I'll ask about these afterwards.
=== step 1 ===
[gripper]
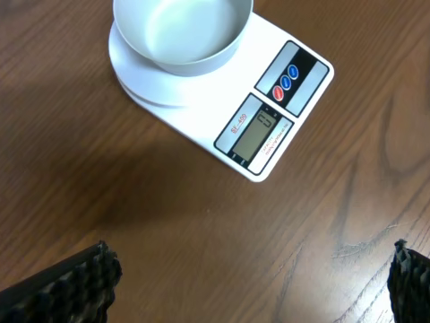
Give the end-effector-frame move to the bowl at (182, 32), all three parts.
left: 7.2 cm, up: 6.0 cm and forward: 24.1 cm
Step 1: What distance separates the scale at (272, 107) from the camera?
approx. 29.8 cm
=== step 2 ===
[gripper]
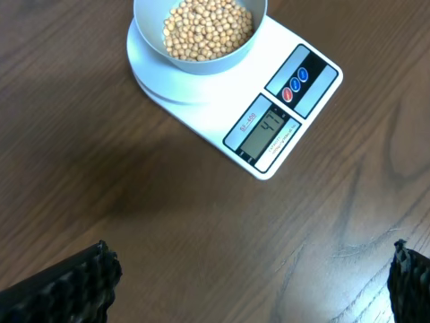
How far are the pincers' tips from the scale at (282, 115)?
approx. 22.9 cm
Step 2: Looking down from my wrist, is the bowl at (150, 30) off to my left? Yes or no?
yes
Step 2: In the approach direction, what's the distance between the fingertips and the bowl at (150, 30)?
approx. 22.6 cm
